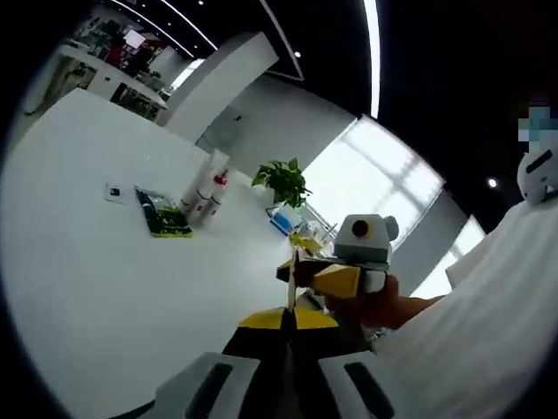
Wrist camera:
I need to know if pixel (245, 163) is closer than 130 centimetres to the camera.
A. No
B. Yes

A

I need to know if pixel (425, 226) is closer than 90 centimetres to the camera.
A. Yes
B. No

B

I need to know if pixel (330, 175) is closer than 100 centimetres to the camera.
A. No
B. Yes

A

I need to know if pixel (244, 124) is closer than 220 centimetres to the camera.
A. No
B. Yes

A

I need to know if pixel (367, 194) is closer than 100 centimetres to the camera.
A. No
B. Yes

A

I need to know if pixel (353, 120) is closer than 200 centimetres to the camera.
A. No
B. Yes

A

